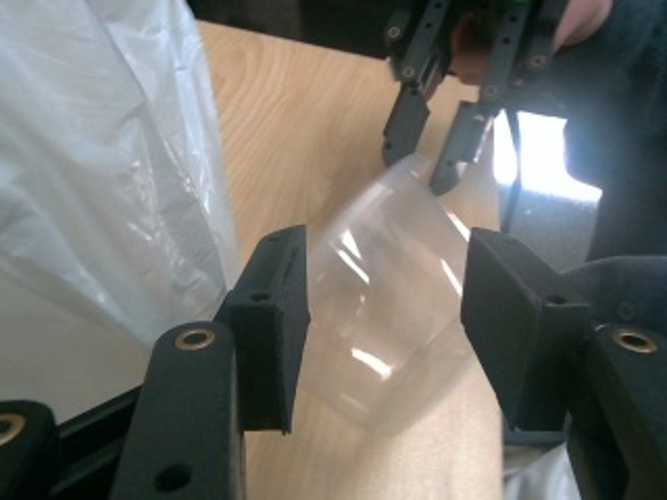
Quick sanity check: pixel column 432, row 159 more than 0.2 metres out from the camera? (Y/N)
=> Y.
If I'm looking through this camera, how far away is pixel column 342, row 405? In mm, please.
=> 223 millimetres.
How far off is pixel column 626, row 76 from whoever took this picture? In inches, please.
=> 11 inches.
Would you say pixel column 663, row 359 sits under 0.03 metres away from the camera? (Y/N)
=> N.
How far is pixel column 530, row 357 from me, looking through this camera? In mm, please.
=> 73 millimetres.
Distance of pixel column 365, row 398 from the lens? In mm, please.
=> 226 millimetres.
